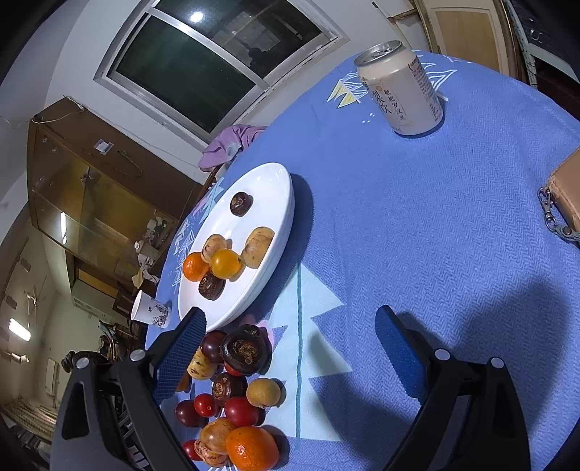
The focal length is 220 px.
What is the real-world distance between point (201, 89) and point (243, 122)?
0.396 m

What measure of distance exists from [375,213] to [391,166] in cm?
5.4

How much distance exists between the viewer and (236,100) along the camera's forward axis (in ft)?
3.931

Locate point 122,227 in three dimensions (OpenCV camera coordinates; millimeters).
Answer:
(-1247, -144, 1294)

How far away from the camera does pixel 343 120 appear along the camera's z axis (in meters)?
0.285

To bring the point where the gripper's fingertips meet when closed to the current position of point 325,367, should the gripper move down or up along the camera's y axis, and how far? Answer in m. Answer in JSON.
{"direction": "down", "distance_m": 0.052}

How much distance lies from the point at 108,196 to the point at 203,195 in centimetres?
69.6

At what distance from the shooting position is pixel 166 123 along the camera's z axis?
113.6 centimetres

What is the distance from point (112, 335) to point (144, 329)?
5.329 ft

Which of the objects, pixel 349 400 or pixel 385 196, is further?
pixel 385 196

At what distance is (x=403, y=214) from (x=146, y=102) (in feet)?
5.479

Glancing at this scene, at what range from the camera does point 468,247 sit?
109mm

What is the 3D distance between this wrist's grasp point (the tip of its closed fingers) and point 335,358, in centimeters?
5.5

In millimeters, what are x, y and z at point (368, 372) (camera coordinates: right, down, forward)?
(50, 81, 121)

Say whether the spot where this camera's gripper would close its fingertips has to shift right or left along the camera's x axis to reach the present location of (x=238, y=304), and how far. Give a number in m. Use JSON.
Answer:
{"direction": "left", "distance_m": 0.049}

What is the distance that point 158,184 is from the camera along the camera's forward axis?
3.889 ft

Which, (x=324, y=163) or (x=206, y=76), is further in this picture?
(x=206, y=76)

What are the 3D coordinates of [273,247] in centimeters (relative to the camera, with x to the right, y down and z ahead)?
(-1.6, 0.0, 19.5)

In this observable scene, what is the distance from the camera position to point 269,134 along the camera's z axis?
466mm

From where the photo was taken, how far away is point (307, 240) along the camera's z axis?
0.738ft

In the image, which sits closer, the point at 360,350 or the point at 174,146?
the point at 360,350

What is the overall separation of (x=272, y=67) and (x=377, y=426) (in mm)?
1515

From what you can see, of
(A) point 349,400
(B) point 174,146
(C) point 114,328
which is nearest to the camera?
(A) point 349,400

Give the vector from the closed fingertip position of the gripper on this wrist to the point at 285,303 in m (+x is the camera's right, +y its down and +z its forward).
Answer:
(-0.006, 0.017, 0.076)

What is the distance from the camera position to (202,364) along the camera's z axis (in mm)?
209

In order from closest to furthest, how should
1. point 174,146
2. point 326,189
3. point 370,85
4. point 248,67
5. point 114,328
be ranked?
point 370,85
point 326,189
point 248,67
point 174,146
point 114,328

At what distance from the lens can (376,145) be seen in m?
0.217
